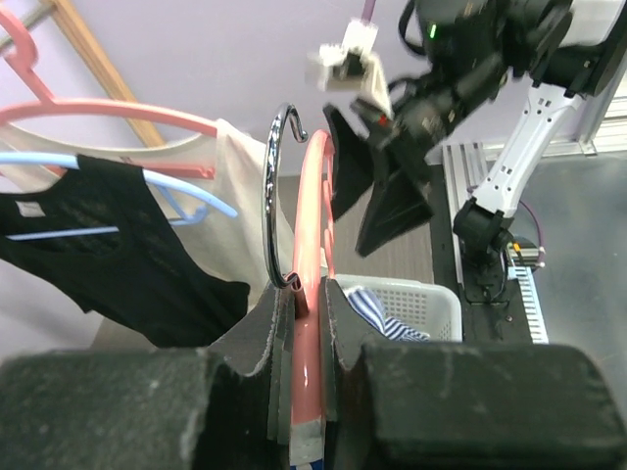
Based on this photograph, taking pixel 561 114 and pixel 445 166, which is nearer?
pixel 561 114

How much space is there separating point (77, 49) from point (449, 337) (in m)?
0.607

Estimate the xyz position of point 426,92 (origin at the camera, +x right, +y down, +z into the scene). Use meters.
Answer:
(0.099, -0.128, 0.339)

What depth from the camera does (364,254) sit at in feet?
1.218

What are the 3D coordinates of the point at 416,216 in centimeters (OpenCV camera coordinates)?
(9.6, -1.9, 35.9)

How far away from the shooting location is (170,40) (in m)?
0.776

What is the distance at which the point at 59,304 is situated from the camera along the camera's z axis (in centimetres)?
73.8

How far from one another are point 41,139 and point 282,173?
58.4 centimetres

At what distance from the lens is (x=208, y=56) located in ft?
2.608

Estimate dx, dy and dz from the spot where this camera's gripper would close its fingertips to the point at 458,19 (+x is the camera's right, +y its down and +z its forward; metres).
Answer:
(0.106, -0.173, 0.122)

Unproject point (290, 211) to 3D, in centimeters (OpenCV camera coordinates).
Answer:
(-5.6, -5.8, 89.6)

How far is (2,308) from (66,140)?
342mm

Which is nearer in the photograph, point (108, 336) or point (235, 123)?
point (108, 336)

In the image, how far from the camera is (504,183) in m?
0.584

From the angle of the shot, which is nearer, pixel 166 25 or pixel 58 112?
pixel 58 112

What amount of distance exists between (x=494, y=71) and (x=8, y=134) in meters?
0.532

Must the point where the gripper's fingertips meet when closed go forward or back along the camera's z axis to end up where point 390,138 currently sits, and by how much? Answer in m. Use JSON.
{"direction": "forward", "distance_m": 0.151}

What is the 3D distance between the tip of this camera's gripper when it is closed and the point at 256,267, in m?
0.423

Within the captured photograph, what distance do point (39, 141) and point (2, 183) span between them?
282 millimetres

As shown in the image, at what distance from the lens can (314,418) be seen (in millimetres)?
109

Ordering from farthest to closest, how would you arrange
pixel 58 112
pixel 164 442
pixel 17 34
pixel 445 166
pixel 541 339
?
pixel 445 166 > pixel 541 339 > pixel 58 112 > pixel 17 34 > pixel 164 442

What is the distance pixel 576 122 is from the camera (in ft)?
2.685

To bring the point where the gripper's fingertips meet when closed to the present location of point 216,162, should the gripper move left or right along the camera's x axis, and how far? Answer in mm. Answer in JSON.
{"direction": "left", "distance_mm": 101}

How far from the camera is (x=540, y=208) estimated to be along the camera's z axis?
76.0cm

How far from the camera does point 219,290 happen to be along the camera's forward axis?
0.510 m

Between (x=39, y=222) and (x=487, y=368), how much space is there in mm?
464

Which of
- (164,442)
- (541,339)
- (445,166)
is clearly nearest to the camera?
(164,442)
